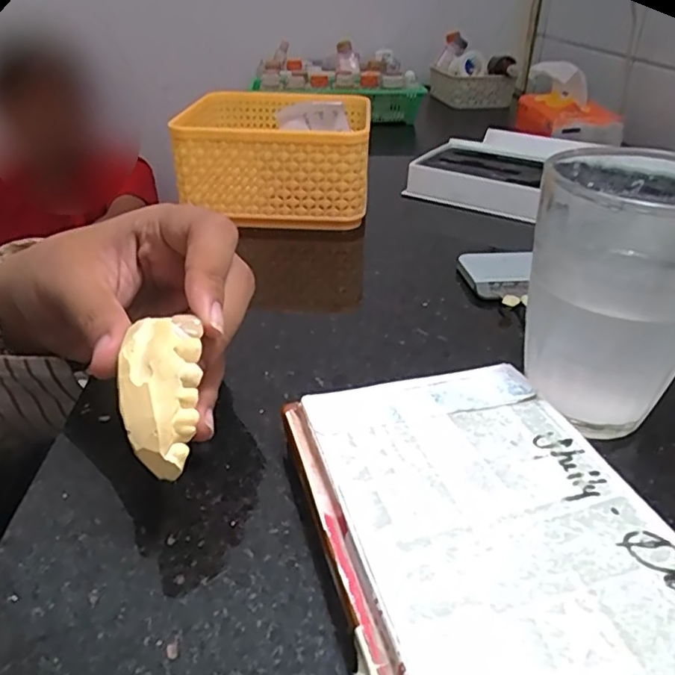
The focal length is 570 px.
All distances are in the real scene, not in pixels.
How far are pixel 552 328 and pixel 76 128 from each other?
4.900 ft

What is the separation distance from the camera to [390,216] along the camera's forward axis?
0.467 metres

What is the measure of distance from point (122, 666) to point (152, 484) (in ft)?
0.204

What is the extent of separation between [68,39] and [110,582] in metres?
1.547

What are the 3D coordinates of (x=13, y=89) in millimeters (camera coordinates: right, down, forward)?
(-806, -615, 1426)

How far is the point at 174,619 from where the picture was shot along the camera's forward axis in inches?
6.10

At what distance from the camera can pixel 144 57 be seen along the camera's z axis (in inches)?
52.91

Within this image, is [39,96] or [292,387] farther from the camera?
[39,96]

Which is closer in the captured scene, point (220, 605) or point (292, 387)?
point (220, 605)

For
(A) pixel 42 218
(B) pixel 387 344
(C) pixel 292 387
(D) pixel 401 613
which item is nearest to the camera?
(D) pixel 401 613

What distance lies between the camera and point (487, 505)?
16.3cm

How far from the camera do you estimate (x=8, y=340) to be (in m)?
0.267

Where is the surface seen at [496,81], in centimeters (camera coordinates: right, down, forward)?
(29.0, -46.8, 105.0)

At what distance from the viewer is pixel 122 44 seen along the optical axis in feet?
4.417

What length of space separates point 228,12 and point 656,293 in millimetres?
1342

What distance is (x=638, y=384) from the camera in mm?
203

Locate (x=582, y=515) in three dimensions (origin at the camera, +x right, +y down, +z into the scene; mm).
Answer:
(68, 50, 160)

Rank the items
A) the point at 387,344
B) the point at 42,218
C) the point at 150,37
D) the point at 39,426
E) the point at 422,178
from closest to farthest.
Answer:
1. the point at 387,344
2. the point at 39,426
3. the point at 422,178
4. the point at 150,37
5. the point at 42,218

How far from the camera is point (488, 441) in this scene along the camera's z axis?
0.607 ft

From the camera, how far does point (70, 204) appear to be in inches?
57.19

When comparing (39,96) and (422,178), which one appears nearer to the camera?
(422,178)

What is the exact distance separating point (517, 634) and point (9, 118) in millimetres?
1693

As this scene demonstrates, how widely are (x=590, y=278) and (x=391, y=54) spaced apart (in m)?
1.122
